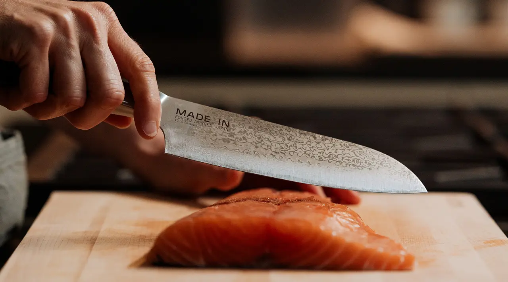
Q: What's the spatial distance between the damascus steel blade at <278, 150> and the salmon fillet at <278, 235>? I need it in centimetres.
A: 7 cm
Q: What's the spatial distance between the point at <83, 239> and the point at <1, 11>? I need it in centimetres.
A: 16 cm
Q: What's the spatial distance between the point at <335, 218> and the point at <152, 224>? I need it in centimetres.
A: 14 cm
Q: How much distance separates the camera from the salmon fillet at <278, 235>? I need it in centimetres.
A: 55 cm
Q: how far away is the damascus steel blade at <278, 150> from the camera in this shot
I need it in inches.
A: 23 in
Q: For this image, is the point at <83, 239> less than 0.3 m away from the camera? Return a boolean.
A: false
